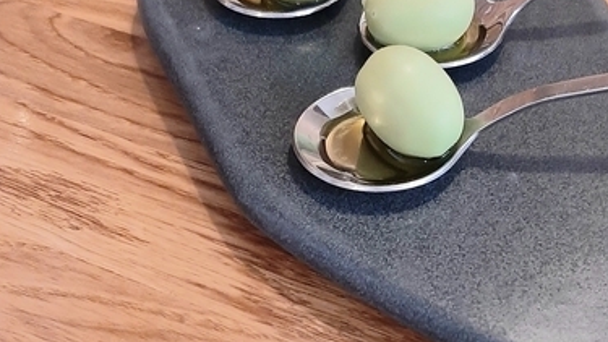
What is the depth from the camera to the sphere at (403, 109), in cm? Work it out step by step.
Edge pixels: (408, 46), (408, 157)
Actual size across the line of sight: about 2.8 cm
Size in pixels = 157 - 46 = 111 px
Focal length: about 930 px
Depth = focal length * actual size / size in pixels = 930 * 2.8 / 111 = 23.5 cm
